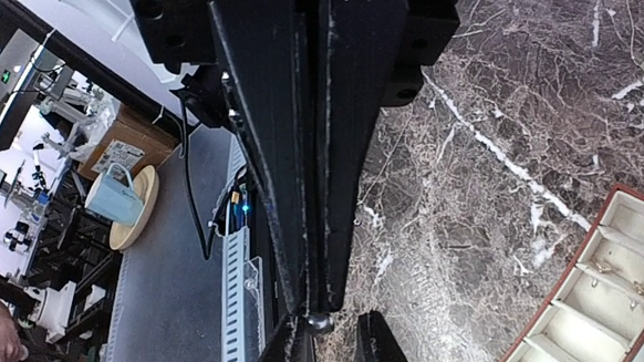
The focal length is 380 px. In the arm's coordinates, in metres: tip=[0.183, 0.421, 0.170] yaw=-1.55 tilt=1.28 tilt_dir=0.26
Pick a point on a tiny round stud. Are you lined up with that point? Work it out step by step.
Tiny round stud: pixel (319, 323)
Spot straight below the gripper: (331, 327)
Offset right in the picture ≈ 0.005 m (measured parallel to the ground, though from here the point appears left of the landing spot)
Offset up in the picture ≈ -0.002 m
Picture right, in the arm's axes = (cos(yaw), sin(yaw)) = (cos(-1.55), sin(-1.55)) = (0.021, -1.000)
Picture up, in the arm's axes = (-sin(yaw), cos(yaw)) = (1.000, 0.021)
Move = offset right × picture right + offset up × picture up = 0.005 × (0.021, -1.000) + (-0.002) × (1.000, 0.021) = (-0.002, -0.005) m
Target = tip + move = (0.183, 0.421) + (-0.002, -0.005) = (0.181, 0.416) m
Distance to move = √((-0.002)² + (-0.005)²) = 0.005 m
Lined up (within 0.02 m)? 0.005 < 0.02, so yes
